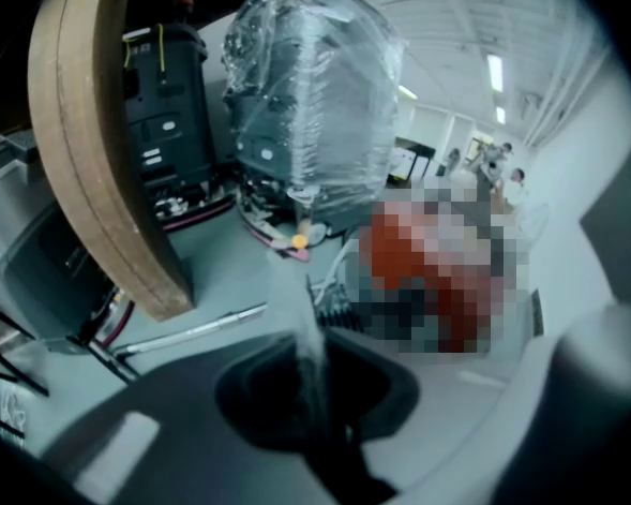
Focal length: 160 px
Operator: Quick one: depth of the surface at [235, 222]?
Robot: 0.824 m.
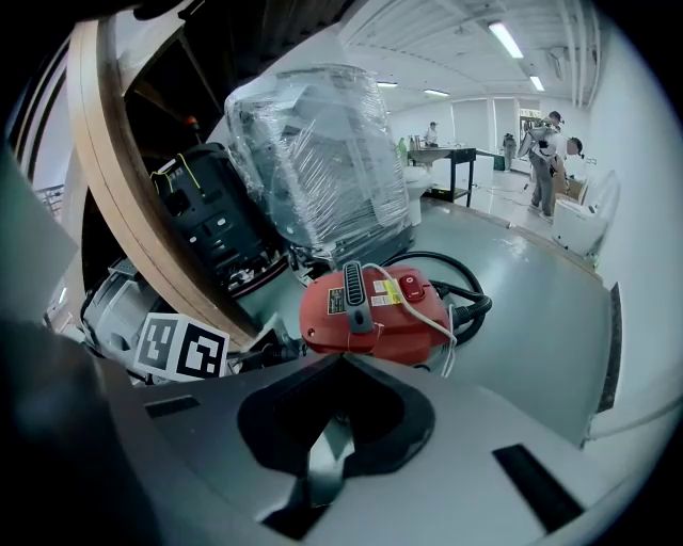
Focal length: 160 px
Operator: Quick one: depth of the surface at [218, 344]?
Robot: 0.134 m.
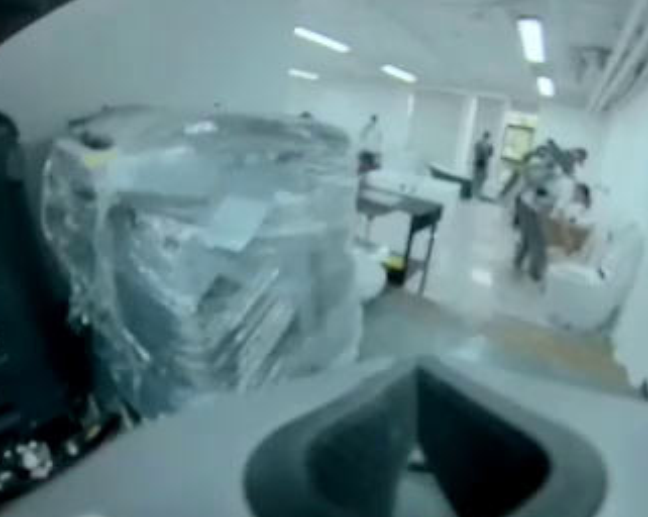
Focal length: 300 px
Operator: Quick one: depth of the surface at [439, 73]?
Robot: 3.291 m.
